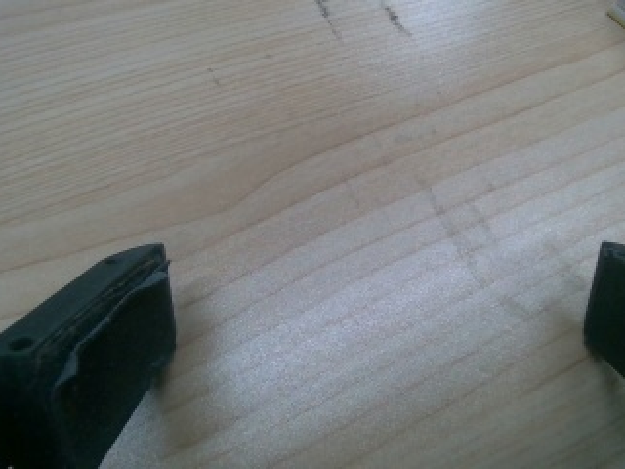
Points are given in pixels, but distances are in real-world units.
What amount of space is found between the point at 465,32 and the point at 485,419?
11.9 centimetres

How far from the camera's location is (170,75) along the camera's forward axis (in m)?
0.137

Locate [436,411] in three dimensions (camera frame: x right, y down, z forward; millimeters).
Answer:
(27, 38, 90)

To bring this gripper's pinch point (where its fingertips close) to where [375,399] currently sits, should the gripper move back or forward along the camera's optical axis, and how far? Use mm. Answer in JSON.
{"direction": "back", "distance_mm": 21}

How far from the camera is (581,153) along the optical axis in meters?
0.116

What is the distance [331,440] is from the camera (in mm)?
89

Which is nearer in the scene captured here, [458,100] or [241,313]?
[241,313]

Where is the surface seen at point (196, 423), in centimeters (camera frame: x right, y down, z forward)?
(-2.5, 4.1, 9.2)

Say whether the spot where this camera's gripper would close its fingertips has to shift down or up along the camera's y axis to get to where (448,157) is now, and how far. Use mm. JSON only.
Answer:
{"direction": "up", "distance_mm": 29}

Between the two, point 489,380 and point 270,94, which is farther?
point 270,94

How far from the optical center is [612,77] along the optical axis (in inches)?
5.01

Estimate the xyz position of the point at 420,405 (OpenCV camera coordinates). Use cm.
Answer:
(2.3, 3.7, 9.0)

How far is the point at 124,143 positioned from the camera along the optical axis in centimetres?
12.6

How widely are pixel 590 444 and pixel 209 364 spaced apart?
0.083 m

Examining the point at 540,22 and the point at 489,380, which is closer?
the point at 489,380

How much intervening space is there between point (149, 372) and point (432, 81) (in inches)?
4.39

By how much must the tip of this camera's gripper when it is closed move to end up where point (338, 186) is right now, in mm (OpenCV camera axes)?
(-8, -21, 3)

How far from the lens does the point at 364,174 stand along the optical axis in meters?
0.117

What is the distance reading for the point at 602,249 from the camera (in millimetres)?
79

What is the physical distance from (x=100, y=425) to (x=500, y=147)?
114mm

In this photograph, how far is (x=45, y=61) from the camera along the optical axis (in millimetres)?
142

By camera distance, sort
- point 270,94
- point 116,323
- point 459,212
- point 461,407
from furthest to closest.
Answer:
1. point 270,94
2. point 459,212
3. point 461,407
4. point 116,323

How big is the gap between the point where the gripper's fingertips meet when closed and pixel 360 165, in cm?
2.7

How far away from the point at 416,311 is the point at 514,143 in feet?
0.192

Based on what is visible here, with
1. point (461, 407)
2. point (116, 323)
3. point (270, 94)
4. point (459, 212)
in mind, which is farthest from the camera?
point (270, 94)

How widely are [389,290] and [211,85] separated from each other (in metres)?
0.085

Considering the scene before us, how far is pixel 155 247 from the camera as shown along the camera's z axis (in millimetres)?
81
